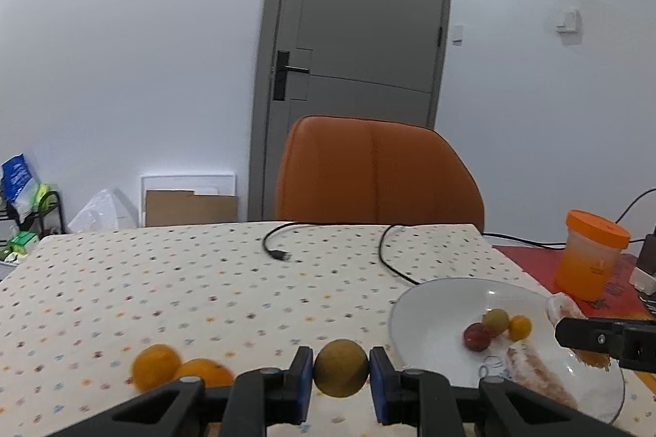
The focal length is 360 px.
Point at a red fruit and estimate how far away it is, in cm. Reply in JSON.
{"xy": [478, 336], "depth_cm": 29.5}
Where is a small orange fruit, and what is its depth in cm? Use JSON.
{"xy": [155, 365], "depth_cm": 20.6}
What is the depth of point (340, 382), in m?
0.142
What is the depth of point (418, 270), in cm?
44.1
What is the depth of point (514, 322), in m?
0.316
